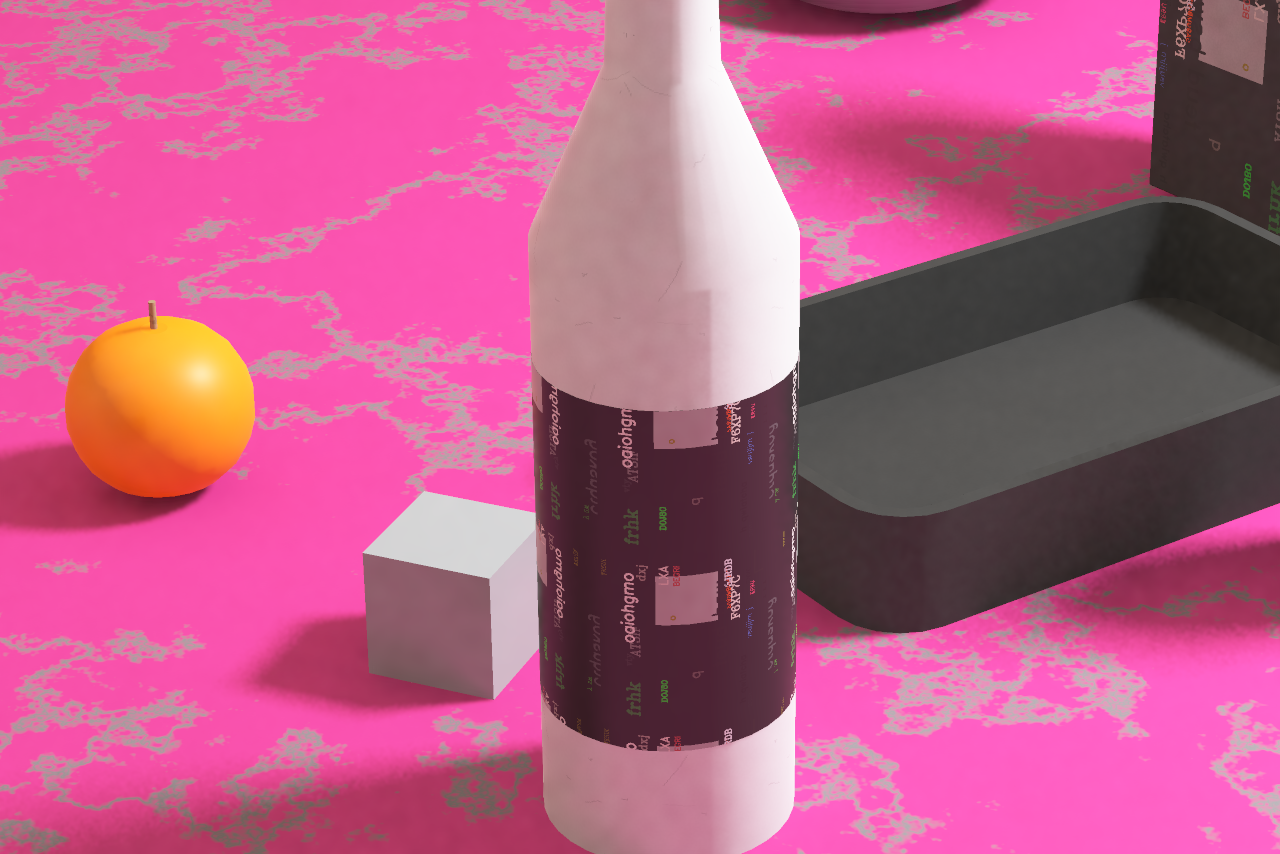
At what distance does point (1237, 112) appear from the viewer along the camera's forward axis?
4.680 feet

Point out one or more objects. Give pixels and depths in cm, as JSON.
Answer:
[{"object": "cube", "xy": [453, 595], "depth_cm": 111.1}]

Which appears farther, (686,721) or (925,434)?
(925,434)

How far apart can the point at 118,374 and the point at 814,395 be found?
0.844ft

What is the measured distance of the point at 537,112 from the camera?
156.0 centimetres

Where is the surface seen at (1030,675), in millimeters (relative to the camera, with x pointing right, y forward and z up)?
(125, 1132, -79)

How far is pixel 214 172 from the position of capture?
1505 mm

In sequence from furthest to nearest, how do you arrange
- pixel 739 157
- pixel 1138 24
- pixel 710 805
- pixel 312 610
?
pixel 1138 24 → pixel 312 610 → pixel 710 805 → pixel 739 157

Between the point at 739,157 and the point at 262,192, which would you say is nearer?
the point at 739,157

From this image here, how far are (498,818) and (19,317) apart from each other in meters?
0.407

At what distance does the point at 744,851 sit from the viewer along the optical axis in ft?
3.428

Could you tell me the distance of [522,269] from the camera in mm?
1413

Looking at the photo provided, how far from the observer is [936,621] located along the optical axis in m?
1.158

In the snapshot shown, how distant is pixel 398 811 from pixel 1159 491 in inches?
11.60

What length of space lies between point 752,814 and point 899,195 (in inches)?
19.20

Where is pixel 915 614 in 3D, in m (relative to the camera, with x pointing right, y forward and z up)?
(0.090, 1.154, -0.061)

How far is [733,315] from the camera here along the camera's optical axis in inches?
37.88

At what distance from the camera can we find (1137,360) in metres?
1.327
